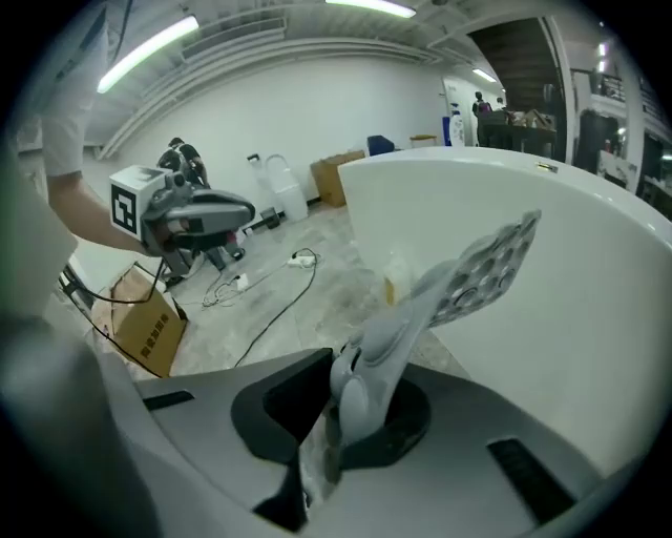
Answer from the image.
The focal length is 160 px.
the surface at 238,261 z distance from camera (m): 1.7
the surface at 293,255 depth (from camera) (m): 1.2
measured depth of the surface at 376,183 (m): 0.5
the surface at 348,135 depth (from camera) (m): 2.2
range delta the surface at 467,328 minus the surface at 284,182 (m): -1.7
